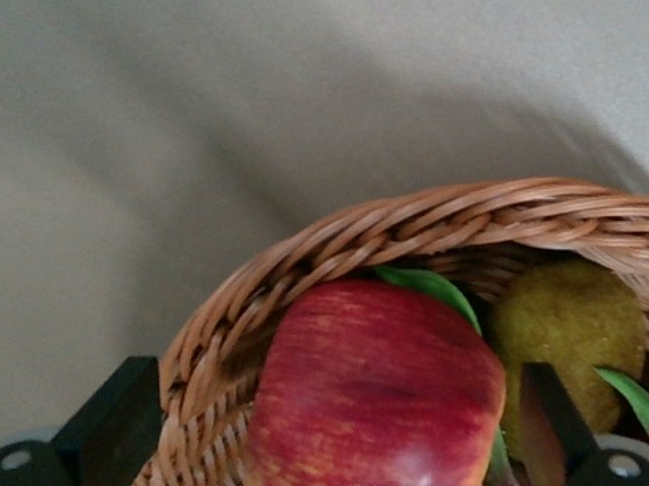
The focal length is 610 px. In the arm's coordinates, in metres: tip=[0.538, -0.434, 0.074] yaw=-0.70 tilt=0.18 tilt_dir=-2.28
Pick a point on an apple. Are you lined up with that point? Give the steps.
Apple: pixel (379, 396)
Where the gripper would land: (340, 397)
Gap right in the image ≈ 0.011 m
Gap up in the image ≈ 0.004 m
Image right, in the arm's axes = (cos(yaw), sin(yaw)) = (cos(-0.70), sin(-0.70)) = (0.765, -0.644)
Image up, in the arm's axes = (-sin(yaw), cos(yaw)) = (0.644, 0.765)
Move = gap right * image right + gap up * image up = 0.011 * (0.765, -0.644) + 0.004 * (0.644, 0.765) = (0.011, -0.004) m
Goal = tip + move = (0.538, -0.434) + (0.011, -0.004) = (0.549, -0.438) m
Distance to move = sqrt(0.011^2 + (-0.004)^2) = 0.012 m
Lined up (within 0.02 m)? 0.012 < 0.02, so yes
